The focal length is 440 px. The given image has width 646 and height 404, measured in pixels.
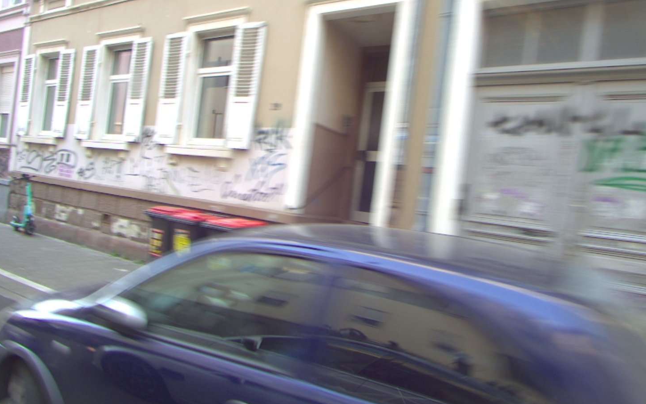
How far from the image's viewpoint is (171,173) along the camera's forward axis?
24.4ft

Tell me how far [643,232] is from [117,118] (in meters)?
9.20

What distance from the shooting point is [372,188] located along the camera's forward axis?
8205 millimetres

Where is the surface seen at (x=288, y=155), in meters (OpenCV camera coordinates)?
(-0.49, -0.63, 6.15)

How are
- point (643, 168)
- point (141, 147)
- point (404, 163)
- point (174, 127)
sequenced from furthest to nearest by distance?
point (141, 147) > point (174, 127) > point (404, 163) > point (643, 168)

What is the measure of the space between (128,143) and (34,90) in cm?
408

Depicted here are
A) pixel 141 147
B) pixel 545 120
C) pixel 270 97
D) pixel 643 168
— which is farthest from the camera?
pixel 141 147

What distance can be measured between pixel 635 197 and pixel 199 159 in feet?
19.1

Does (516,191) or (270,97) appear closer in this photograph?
(516,191)

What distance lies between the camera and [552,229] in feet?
14.5

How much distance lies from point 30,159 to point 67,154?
1640 mm

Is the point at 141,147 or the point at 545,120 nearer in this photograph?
the point at 545,120

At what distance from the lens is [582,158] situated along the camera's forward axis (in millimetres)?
4345

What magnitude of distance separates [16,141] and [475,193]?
10837 mm

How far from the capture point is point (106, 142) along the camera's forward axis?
8424 mm

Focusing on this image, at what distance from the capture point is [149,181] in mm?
7752

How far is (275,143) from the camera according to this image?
20.5ft

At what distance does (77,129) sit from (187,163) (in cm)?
338

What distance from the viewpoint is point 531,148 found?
15.1 feet

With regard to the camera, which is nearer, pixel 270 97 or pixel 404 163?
pixel 404 163

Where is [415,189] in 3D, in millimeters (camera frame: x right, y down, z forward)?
(1063, -139, 5065)

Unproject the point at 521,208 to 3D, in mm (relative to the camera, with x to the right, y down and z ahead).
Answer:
(2097, 70, 4620)

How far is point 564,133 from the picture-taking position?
4391 millimetres
